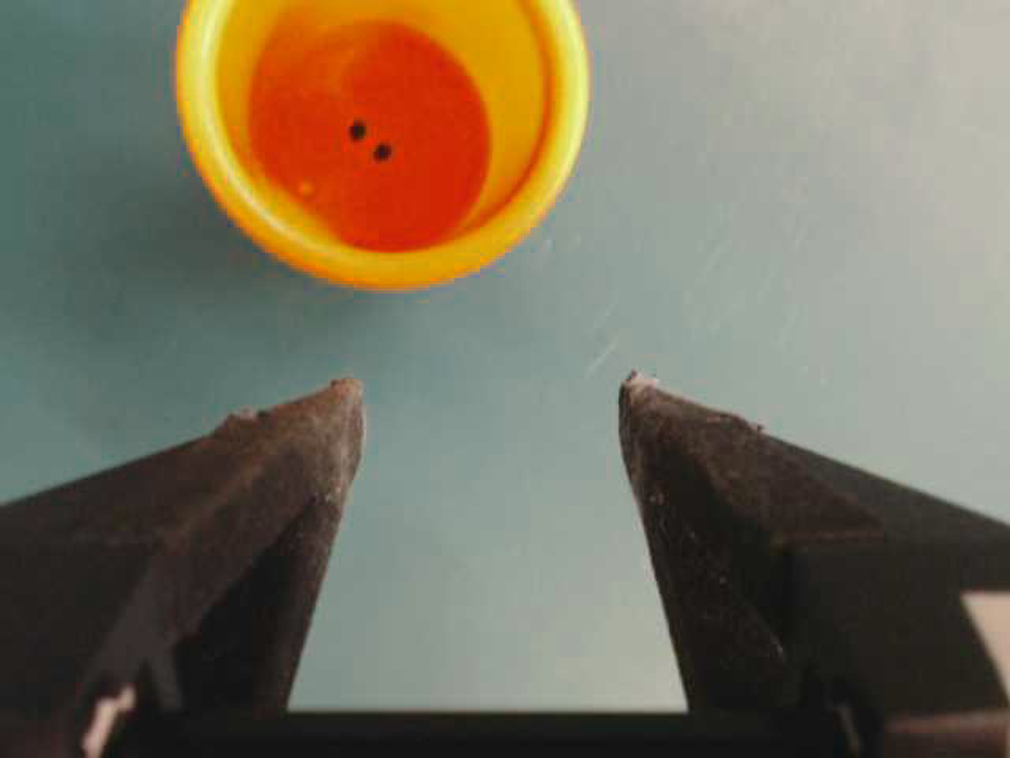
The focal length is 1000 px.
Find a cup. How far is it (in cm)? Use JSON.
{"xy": [381, 135], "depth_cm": 22.0}
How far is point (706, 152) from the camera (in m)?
0.24
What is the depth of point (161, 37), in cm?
21.7
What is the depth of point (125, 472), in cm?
11.5
